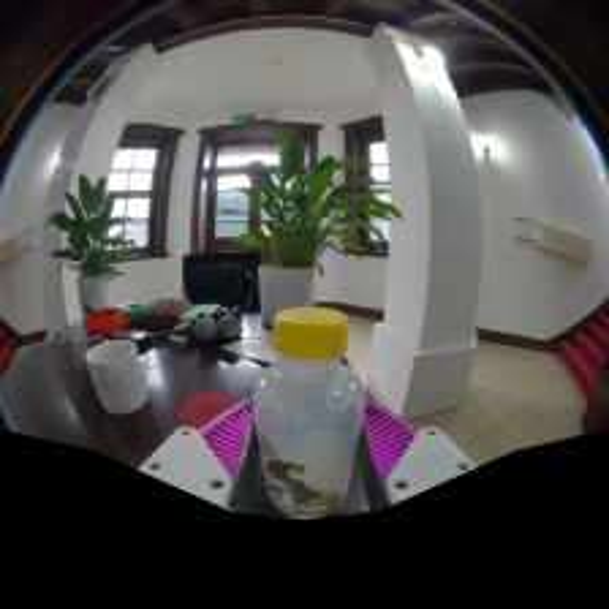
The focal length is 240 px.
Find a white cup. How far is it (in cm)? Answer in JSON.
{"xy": [115, 368], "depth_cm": 21.4}
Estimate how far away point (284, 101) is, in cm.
258.0
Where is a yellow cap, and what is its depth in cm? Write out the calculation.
Pixel: (303, 333)
Opposite edges: (275, 333), (346, 333)
Span in pixels = 346 - 275 = 71 px
Actual span ≈ 3.1 cm
Depth = focal length · actual span / span in pixels = 240 · 3.1 / 71 = 10.5 cm
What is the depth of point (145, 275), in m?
2.828
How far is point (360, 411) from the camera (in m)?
0.106
